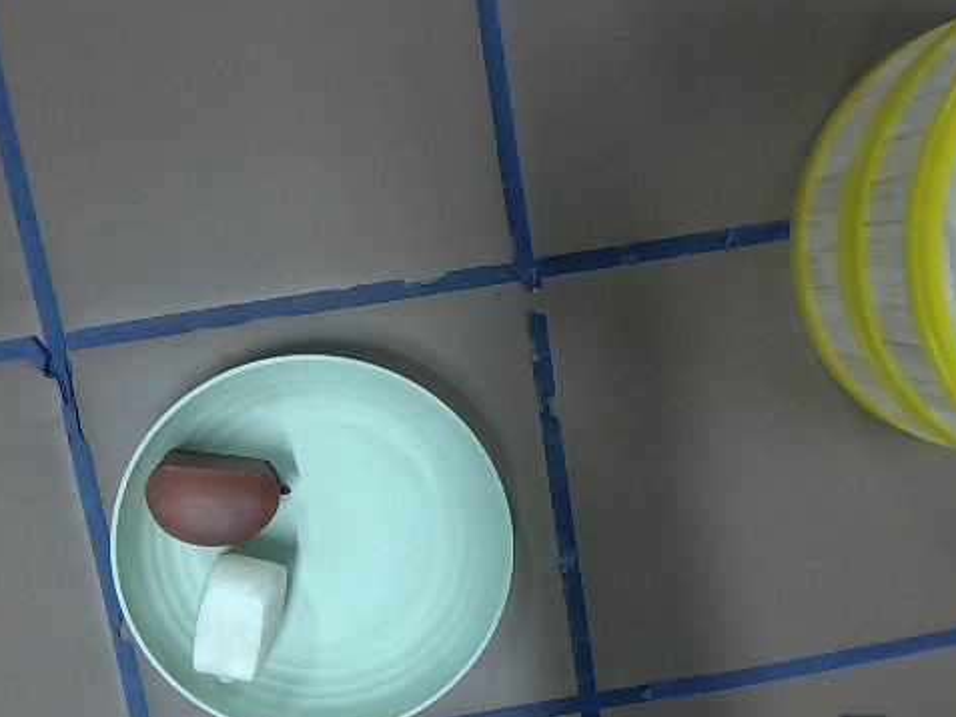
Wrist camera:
| the white bun seen at 241,615 maximum length | 6.3 centimeters |
| required jaw opening for the brown bun seen at 213,499 | 6.3 centimeters |
| the white bun seen at 241,615 physical width | 3.8 centimeters |
| distance between the brown bun seen at 213,499 and the white bun seen at 241,615 | 5.8 centimeters |
